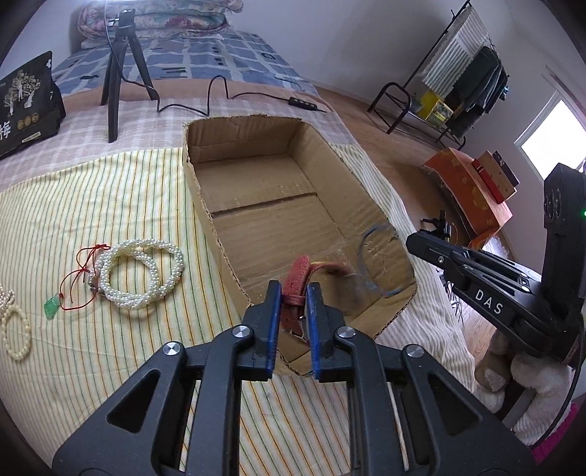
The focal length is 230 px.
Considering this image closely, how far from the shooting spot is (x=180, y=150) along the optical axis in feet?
0.836

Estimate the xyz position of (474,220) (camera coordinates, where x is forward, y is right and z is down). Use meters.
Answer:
(1.147, 1.205, -0.072)

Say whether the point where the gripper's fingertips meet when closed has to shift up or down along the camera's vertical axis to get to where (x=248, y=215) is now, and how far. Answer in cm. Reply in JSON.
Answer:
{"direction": "up", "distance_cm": 5.2}

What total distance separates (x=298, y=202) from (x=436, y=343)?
27.9 cm

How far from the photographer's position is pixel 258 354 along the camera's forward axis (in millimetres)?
71

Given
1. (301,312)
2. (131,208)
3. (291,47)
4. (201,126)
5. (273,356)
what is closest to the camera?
(273,356)

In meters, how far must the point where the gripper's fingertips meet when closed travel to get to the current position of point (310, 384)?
0.114

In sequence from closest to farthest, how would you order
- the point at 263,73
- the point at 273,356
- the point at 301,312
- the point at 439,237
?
the point at 273,356 → the point at 301,312 → the point at 263,73 → the point at 439,237

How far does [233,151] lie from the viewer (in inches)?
10.52

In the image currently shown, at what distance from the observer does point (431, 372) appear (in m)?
0.051

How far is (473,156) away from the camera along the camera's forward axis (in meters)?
2.053

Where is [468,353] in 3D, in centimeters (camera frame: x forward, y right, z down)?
(25.8, 30.1, 21.1)

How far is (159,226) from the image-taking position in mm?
197

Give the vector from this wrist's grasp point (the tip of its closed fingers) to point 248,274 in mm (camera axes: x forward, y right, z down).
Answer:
(76, -42, 6)

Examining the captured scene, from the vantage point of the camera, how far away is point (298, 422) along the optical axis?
0.485 ft

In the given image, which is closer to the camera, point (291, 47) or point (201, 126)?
point (201, 126)

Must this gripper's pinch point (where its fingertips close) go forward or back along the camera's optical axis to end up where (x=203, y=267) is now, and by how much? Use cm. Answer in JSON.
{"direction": "forward", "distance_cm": 6.5}

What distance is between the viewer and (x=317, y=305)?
0.315 feet

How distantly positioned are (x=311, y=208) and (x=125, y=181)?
9.13 inches

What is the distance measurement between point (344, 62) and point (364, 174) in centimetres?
166.6

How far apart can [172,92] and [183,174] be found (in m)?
0.238

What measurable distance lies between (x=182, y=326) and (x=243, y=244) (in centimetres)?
9.9

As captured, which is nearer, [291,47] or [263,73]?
[263,73]

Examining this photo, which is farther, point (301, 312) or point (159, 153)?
point (159, 153)

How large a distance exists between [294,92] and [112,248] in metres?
0.543

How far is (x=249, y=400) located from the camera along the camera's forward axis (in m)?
0.147

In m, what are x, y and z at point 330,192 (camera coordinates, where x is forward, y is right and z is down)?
(0.283, 0.047, -0.049)
